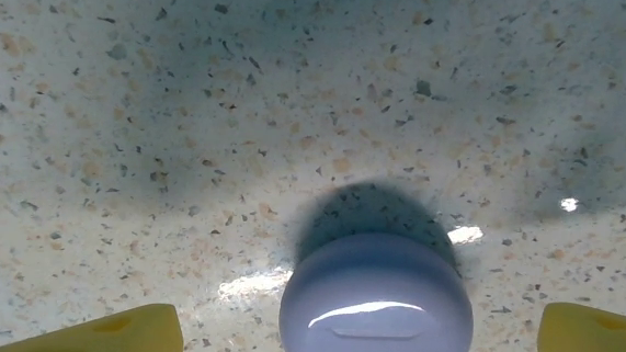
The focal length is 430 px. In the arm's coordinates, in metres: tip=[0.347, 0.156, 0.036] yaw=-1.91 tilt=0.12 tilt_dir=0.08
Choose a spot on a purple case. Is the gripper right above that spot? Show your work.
Purple case: at (376, 331)
Spot straight below the gripper: (359, 310)
Gap right in the image ≈ 0.003 m
Gap up in the image ≈ -0.006 m
Image right, in the arm's axes = (cos(yaw), sin(yaw)) = (cos(-1.91), sin(-1.91)) = (-0.333, -0.943)
Image up, in the arm's axes = (-sin(yaw), cos(yaw)) = (0.943, -0.333)
Move = gap right · image right + gap up · image up = 0.003 · (-0.333, -0.943) + (-0.006) · (0.943, -0.333) = (-0.007, -0.001) m
New position = tip + move = (0.347, 0.156) + (-0.007, -0.001) = (0.340, 0.155) m
Distance to move = √((-0.007)² + (-0.001)²) = 0.007 m
Lined up (within 0.02 m)? 0.007 < 0.02, so yes
